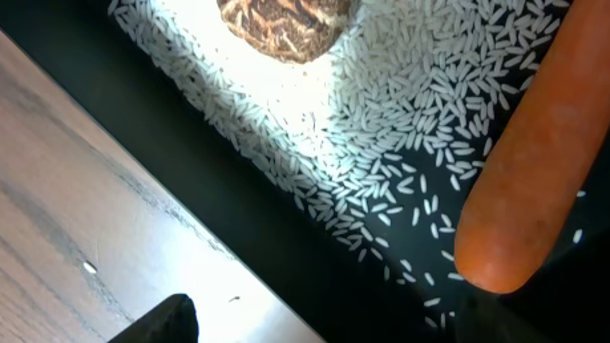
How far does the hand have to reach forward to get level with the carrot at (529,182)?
Approx. 4.6cm.
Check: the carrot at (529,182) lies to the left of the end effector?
No.
